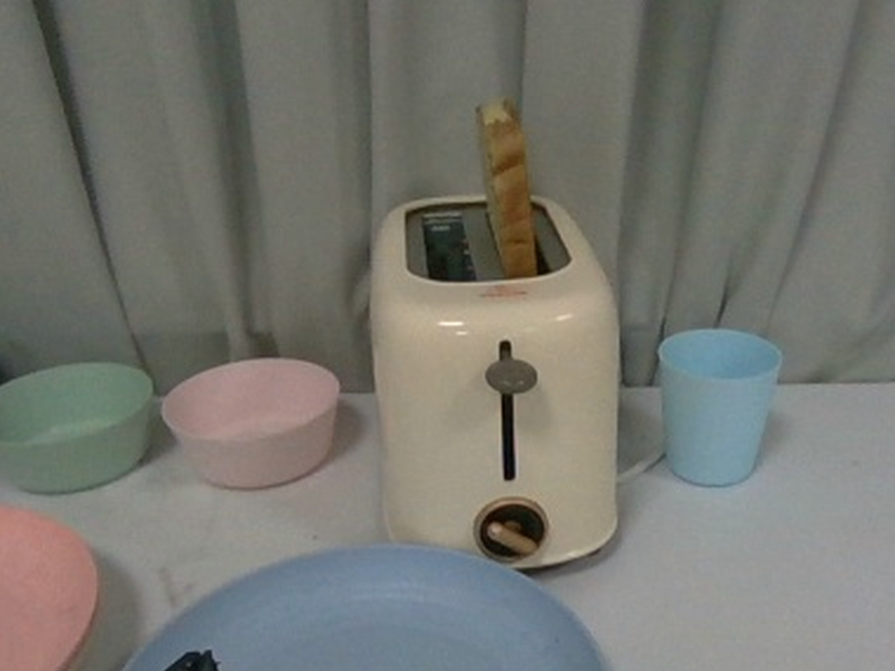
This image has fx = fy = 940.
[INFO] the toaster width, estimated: 127 mm
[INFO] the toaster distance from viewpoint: 448 mm
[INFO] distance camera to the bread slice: 498 mm
